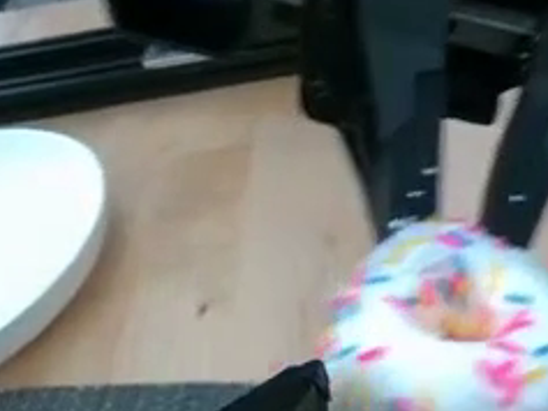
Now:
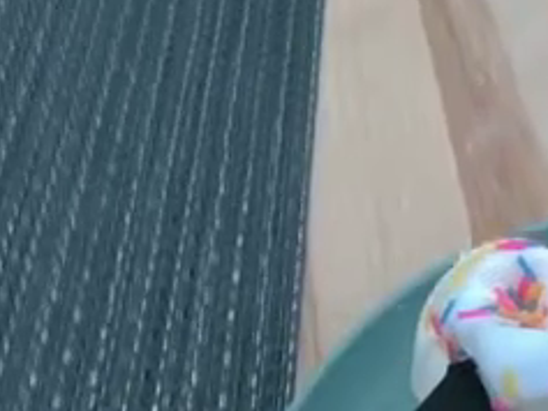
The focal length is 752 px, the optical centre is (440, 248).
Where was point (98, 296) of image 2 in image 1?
out of view
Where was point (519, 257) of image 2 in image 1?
moved
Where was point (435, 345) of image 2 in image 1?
moved
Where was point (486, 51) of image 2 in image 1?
out of view
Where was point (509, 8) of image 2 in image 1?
out of view
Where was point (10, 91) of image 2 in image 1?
out of view
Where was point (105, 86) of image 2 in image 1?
out of view
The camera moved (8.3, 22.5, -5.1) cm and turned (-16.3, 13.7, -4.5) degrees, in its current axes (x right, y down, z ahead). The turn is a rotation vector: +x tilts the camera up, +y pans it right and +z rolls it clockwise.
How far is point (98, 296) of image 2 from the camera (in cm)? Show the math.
In image 1: out of view, so can't triangulate
Estimated depth ≈ 18.0 cm
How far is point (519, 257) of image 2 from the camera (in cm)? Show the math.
In image 1: it moved, so can't triangulate
Estimated depth ≈ 11.3 cm
